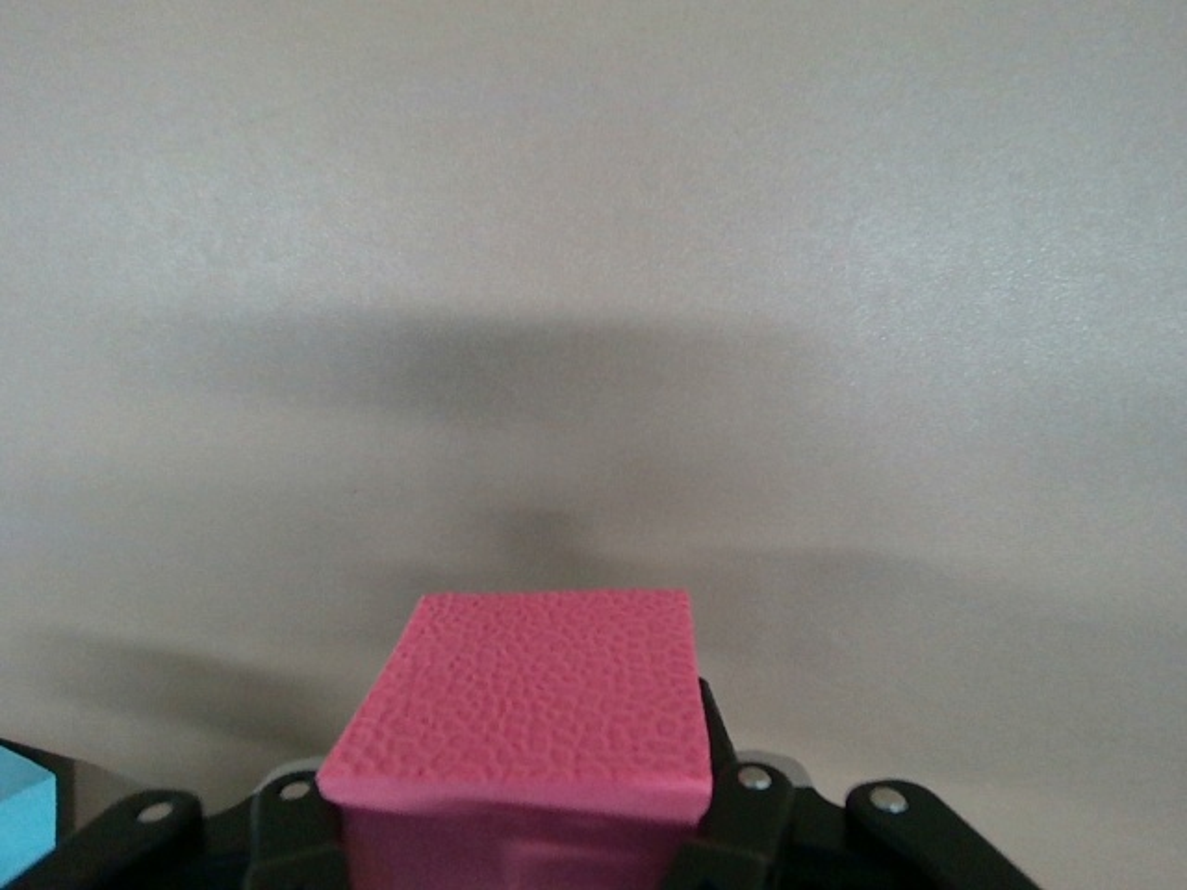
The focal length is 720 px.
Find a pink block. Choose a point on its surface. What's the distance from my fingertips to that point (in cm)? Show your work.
Where the fingertips would meet: pixel (550, 709), depth ≈ 16.4 cm
Pink block: pixel (525, 746), depth ≈ 11.0 cm
Ahead = object depth - fingertip depth = 11.0 - 16.4 = -5.4 cm
Right of the fingertips ≈ 0.0 cm
Down from the fingertips ≈ -1.4 cm
Distance = sqrt(ahead^2 + right^2 + down^2) = sqrt((-5.4)^2 + 0.0^2 + (-1.4)^2) = 5.6 cm
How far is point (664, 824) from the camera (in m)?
0.104
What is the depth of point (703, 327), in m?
0.225
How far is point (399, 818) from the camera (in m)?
0.107
